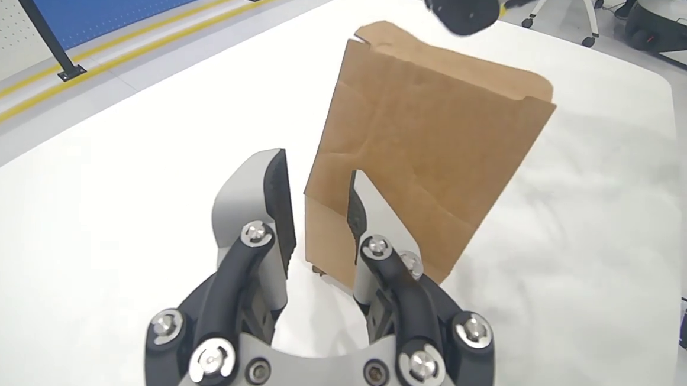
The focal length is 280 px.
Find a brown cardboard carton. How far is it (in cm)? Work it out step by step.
Location: (441, 127)
Opposite edges: (321, 138), (496, 199)
Size in pixels = sqrt((496 - 321)^2 + (199 - 138)^2) = 185 px
Real size: about 8.5 cm
Depth = focal length * real size / size in pixels = 280 * 8.5 / 185 = 12.9 cm
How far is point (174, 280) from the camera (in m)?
0.22
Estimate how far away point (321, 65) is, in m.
0.42
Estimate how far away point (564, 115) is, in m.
0.33
